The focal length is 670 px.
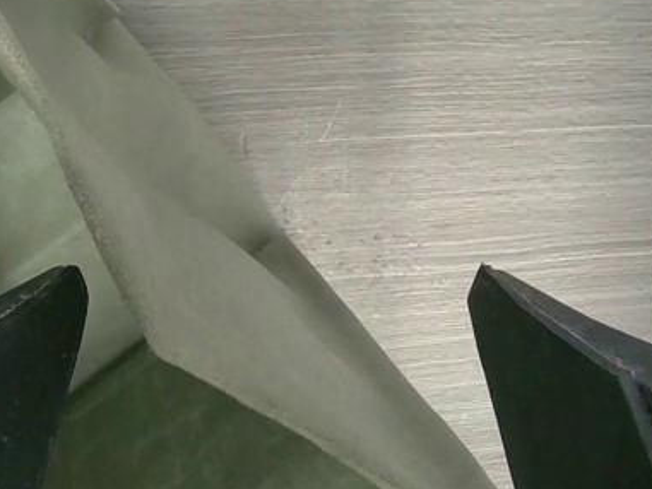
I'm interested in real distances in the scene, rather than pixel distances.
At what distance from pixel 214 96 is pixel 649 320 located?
1.141 ft

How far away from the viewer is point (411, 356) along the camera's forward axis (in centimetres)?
46.7

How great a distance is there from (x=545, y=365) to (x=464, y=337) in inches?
14.53

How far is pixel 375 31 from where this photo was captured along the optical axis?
413 mm

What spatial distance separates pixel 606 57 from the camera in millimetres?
450

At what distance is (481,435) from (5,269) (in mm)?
340

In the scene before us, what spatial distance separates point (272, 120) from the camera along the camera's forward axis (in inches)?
16.22

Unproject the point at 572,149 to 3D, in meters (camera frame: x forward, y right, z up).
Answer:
(0.459, 0.166, 0.064)

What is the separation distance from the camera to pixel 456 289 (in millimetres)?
464

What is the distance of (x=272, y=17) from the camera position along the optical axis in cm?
39.8

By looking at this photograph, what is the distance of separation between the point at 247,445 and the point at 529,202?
272 millimetres

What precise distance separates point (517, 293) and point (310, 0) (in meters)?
0.320

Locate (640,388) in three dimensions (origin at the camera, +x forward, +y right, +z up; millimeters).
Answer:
(83, 37, -17)

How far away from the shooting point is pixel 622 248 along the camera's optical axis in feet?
1.586

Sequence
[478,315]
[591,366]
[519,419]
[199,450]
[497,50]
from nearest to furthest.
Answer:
[591,366], [519,419], [478,315], [199,450], [497,50]

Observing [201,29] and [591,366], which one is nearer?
[591,366]

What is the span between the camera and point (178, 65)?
0.393 m

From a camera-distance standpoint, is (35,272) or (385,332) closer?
(35,272)

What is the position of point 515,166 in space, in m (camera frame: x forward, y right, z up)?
(0.453, 0.126, 0.052)

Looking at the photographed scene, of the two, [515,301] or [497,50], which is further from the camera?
[497,50]

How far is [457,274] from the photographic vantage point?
0.461m

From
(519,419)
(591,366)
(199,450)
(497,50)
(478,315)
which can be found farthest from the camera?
(497,50)

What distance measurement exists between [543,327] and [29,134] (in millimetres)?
352
